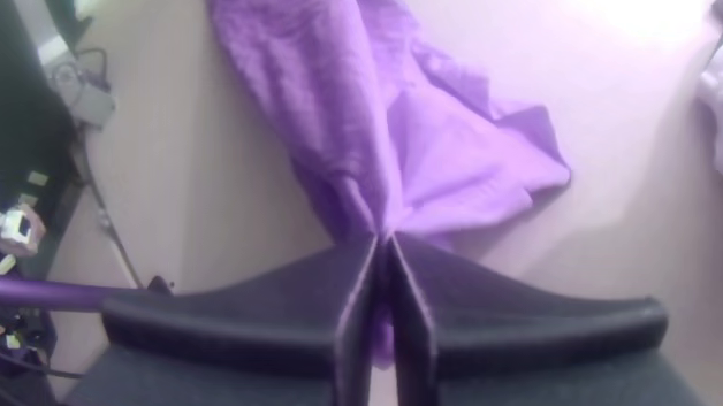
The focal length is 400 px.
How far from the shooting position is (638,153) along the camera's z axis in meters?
0.253

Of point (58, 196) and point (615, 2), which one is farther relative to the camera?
point (58, 196)

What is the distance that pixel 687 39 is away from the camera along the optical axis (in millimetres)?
240

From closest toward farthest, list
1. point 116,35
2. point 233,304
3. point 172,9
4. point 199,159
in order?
point 233,304, point 199,159, point 172,9, point 116,35

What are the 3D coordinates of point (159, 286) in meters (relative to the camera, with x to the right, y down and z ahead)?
(-0.231, 0.104, 0.408)

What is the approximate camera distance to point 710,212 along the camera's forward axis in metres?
0.222

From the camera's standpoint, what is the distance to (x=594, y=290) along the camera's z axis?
0.255 metres

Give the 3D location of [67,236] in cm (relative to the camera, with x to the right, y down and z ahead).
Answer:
(-48.4, 7.7, 52.0)

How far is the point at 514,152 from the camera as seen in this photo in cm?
27.0

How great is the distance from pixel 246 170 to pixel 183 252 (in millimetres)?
122

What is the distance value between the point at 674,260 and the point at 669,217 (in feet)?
0.112

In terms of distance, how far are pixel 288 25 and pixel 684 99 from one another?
1.188 ft

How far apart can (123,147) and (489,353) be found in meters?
0.570

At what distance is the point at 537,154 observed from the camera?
276 millimetres

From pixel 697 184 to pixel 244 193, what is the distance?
0.410 meters

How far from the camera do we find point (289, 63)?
0.322 metres

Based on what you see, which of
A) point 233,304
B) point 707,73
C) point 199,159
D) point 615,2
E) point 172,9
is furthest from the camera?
point 172,9

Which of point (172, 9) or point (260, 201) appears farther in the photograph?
point (172, 9)

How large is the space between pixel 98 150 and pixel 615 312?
64.9cm

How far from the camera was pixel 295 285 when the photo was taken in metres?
0.063

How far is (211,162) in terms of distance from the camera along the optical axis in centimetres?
40.8

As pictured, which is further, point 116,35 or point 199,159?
point 116,35

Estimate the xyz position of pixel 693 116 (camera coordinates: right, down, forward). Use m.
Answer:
(0.273, -0.059, 0.235)
